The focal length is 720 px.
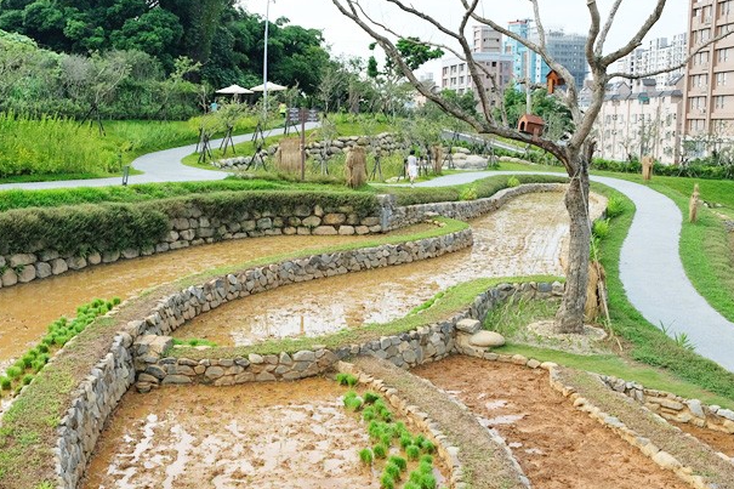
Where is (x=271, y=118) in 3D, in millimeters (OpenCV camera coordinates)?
(-4891, -6409, 36123)

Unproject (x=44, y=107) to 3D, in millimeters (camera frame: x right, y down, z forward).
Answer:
(-13275, -5636, 28416)

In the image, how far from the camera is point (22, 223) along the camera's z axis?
1245 centimetres

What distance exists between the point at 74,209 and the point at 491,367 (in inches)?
336

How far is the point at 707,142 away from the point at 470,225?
3650 centimetres

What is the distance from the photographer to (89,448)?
6855 millimetres

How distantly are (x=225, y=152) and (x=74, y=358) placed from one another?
65.0 ft

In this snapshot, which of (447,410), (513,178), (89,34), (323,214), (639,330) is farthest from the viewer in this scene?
(89,34)

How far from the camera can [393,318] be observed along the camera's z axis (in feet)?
38.6

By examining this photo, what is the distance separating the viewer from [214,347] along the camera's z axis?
29.9ft

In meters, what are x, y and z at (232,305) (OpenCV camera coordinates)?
(-2.35, 1.05, 12.40)

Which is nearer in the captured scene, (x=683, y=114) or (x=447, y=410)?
(x=447, y=410)

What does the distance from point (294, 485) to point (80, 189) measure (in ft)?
36.5

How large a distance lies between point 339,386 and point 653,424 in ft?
11.4

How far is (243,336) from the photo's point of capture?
10694mm

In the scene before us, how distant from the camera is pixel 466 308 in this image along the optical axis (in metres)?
11.2

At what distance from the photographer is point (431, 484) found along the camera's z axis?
6.44 metres

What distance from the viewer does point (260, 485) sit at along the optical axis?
6491mm

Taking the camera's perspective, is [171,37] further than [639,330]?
Yes

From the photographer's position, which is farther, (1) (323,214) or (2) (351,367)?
(1) (323,214)

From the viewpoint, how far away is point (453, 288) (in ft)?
41.6

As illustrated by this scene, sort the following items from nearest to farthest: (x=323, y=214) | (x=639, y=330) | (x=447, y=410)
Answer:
(x=447, y=410) → (x=639, y=330) → (x=323, y=214)

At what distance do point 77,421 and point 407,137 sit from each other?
29762mm
